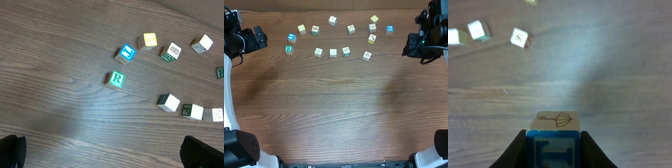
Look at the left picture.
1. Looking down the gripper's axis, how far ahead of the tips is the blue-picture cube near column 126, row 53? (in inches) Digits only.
10.7
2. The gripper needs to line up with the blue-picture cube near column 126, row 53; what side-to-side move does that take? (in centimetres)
right: 6.5
